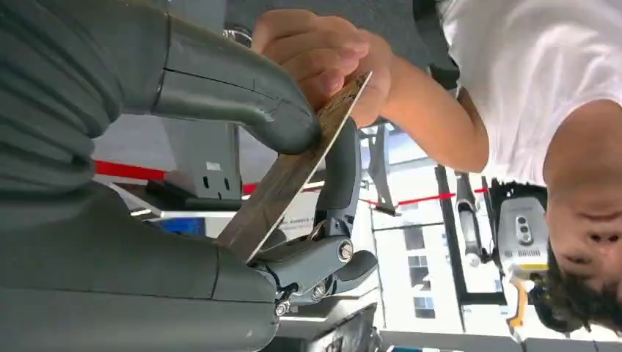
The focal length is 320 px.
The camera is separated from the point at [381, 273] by 5.2 metres.
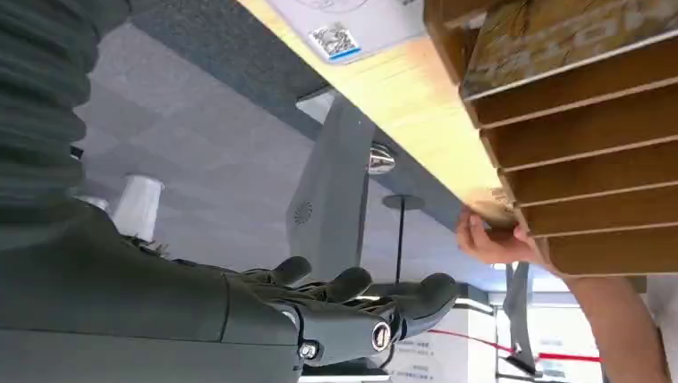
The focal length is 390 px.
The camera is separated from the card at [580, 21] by 0.1 metres.
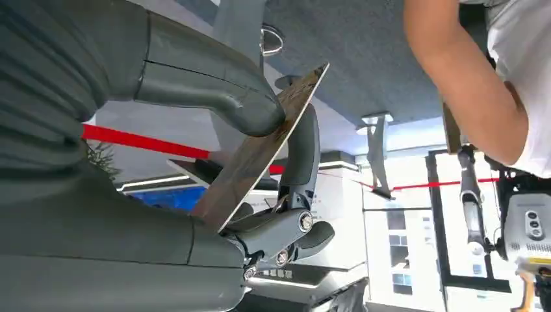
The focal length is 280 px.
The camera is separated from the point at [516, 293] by 1.3 metres.
